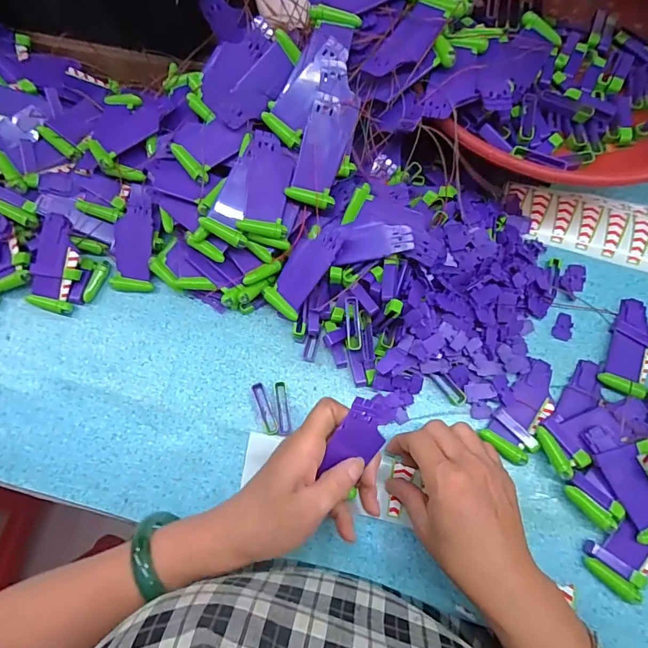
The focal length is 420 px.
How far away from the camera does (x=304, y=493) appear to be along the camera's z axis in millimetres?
277

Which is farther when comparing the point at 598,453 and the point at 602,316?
the point at 602,316

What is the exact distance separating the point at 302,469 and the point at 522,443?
0.198 m

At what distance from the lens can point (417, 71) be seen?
34.1cm

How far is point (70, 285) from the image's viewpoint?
40.5 cm

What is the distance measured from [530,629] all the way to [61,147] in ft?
1.791

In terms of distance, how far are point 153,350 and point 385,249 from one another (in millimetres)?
234

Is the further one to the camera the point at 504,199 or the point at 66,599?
the point at 504,199

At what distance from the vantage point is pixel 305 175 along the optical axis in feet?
1.207

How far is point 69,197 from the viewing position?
1.333ft

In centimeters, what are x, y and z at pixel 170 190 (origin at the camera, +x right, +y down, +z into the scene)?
(-14.3, -12.4, 39.5)

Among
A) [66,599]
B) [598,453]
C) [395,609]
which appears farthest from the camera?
[598,453]

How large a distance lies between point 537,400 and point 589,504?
8.7 centimetres

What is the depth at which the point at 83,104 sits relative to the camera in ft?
1.411

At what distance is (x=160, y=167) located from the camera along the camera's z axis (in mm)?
396

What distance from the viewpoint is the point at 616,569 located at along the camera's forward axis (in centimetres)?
32.9

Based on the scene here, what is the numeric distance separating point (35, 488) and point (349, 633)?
0.303 metres

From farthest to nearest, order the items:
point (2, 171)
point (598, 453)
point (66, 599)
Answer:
point (2, 171), point (598, 453), point (66, 599)

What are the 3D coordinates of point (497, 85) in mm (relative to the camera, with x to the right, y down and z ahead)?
(143, -196, 349)

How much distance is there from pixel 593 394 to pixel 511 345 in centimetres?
8.1

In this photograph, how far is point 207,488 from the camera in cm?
36.4

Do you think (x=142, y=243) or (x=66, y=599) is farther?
(x=142, y=243)

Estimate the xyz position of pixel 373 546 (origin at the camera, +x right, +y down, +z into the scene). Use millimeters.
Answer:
(41, 183, 348)
